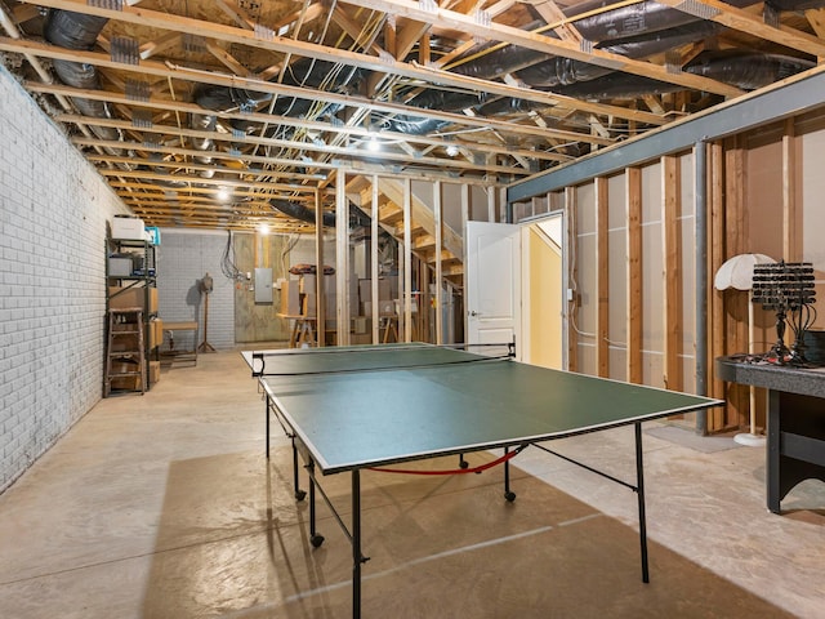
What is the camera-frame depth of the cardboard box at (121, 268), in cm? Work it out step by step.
Edge pixels: (107, 266), (133, 266)
Actual span across the view ≈ 32.6 cm
Apparent span = 133 − 107 = 26 px
Focal length ≈ 480 px
Depth = focal length × actual span ÷ apparent span = 480 × 32.6 ÷ 26 = 601.8 cm
